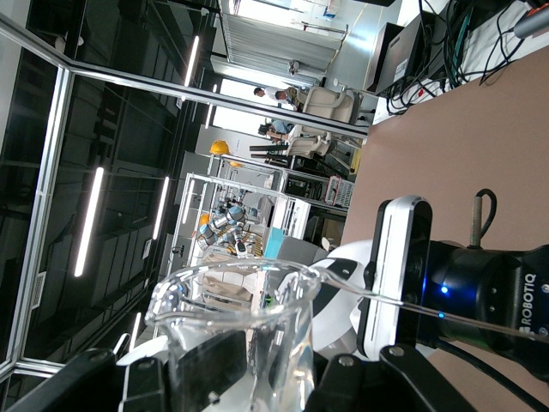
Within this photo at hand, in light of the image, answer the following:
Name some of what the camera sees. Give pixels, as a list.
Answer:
- beaker (245,330)

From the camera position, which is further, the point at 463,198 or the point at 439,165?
the point at 439,165

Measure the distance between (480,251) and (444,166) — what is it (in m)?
0.569

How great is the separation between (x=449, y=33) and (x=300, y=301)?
0.768 metres

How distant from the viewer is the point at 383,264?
0.660 feet

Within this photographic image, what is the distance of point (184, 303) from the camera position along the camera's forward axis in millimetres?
122

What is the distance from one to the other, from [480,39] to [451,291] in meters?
0.710

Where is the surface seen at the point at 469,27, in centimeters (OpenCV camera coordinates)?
(42.7, -39.7, 72.7)

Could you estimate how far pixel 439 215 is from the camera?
0.690 metres

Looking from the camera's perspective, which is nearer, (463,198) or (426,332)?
(426,332)

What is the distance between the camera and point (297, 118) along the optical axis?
1269 millimetres

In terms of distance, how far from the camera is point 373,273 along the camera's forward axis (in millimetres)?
206

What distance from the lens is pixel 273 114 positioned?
126.8 centimetres

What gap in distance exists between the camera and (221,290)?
14.2 centimetres

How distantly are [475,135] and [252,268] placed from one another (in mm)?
641

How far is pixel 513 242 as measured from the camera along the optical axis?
487 millimetres

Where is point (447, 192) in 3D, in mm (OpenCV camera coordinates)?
(351, -30, 680)

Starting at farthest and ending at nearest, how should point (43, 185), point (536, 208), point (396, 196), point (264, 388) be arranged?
point (43, 185)
point (396, 196)
point (536, 208)
point (264, 388)
